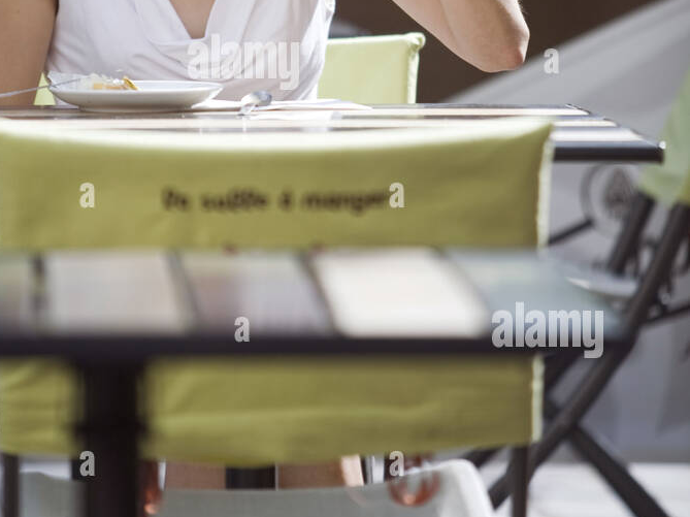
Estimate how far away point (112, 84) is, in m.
5.117
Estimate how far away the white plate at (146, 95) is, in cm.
498.4
